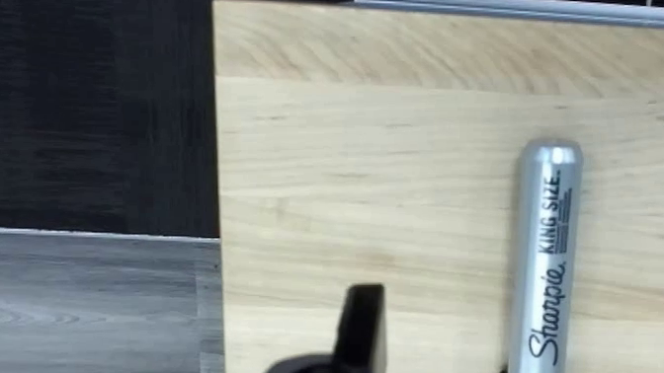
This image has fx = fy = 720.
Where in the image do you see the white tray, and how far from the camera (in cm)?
No white tray in view, so I can't say.
Where in the image do you see the black marker, and how far from the camera (in cm)?
x=542, y=293, 24.3 centimeters
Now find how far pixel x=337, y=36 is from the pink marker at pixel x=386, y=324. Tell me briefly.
I don't see a pink marker.
